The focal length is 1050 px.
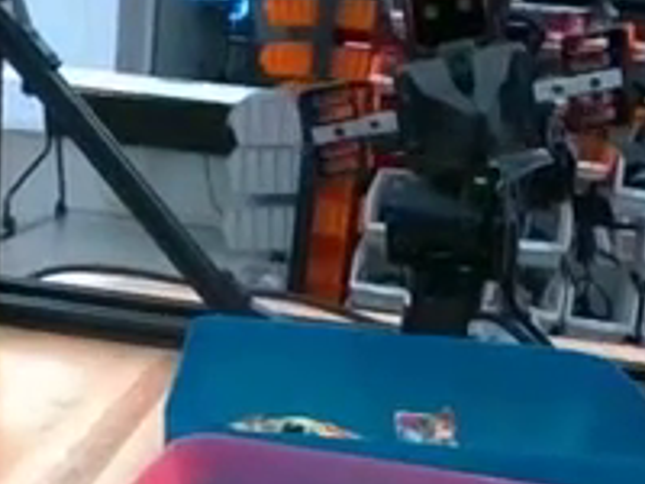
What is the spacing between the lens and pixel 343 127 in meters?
0.604

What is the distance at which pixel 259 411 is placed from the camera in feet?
2.174

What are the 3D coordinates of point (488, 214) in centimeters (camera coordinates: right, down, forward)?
(11.1, -1.7, 71.7)

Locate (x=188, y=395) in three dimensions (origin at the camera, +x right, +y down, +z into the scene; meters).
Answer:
(-0.079, 0.090, 0.597)

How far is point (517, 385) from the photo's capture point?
0.669m

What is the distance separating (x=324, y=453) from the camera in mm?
452

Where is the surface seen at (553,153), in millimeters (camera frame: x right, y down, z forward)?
(133, -50, 626)

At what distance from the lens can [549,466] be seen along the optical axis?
18.88 inches

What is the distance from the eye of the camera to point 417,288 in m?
0.754

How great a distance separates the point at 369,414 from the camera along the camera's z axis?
0.668m

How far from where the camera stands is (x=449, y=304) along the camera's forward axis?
74.8 centimetres

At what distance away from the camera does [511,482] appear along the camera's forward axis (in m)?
0.445
